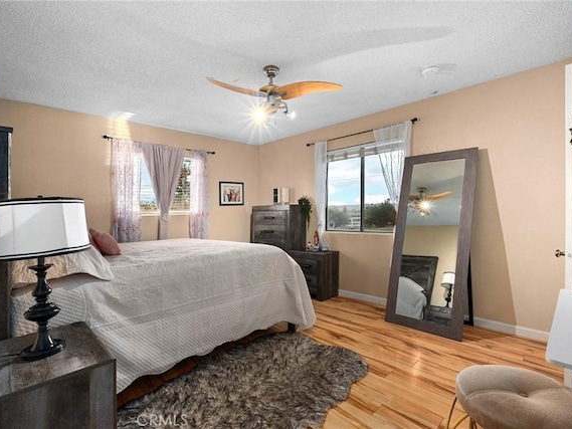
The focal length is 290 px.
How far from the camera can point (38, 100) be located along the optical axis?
326 cm

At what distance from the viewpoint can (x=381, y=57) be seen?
2.54m

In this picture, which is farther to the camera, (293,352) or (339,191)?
(339,191)

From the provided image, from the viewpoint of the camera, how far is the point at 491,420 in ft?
3.93

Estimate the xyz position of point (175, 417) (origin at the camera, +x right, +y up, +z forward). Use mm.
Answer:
(-664, -1215, 1736)

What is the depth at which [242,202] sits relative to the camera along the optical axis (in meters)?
5.39

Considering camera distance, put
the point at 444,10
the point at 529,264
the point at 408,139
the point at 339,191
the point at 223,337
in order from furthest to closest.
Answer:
the point at 339,191 → the point at 408,139 → the point at 529,264 → the point at 223,337 → the point at 444,10

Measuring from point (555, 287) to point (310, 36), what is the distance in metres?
3.12

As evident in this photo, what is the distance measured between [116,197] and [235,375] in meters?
2.97

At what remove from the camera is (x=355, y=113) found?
3958 millimetres

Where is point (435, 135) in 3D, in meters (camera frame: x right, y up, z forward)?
(1.75, 0.93, 3.47)

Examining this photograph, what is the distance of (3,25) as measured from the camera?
195cm

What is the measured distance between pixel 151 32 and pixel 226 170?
3117 mm

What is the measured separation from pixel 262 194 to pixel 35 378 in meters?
4.57

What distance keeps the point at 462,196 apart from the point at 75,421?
139 inches

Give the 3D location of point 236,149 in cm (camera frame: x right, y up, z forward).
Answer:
(-91, 120, 533)

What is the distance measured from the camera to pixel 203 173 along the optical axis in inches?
187

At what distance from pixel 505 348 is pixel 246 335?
2346 millimetres

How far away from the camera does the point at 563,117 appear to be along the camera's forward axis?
2.72 metres

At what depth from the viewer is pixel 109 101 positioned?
11.0 ft

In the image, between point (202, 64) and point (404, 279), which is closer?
point (202, 64)

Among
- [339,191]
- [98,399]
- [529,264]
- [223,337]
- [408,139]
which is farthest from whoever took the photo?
[339,191]
